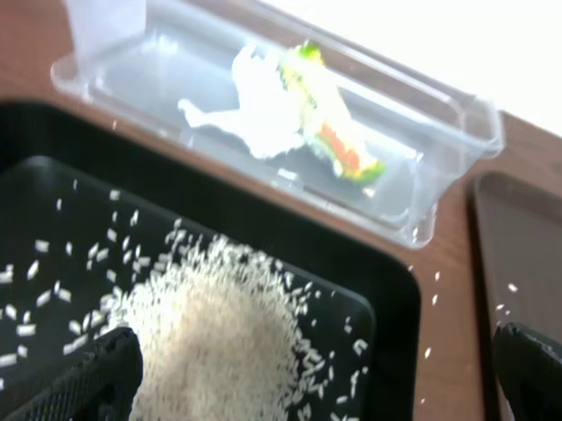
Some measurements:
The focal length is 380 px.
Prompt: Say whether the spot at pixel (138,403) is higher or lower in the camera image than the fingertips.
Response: The spot at pixel (138,403) is lower in the camera image.

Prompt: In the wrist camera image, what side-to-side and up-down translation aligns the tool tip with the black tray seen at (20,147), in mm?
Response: Go 182 millimetres to the left and 5 millimetres up.

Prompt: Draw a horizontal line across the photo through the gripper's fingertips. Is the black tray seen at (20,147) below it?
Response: No.

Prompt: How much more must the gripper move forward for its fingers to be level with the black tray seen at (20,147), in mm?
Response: 155 millimetres forward.

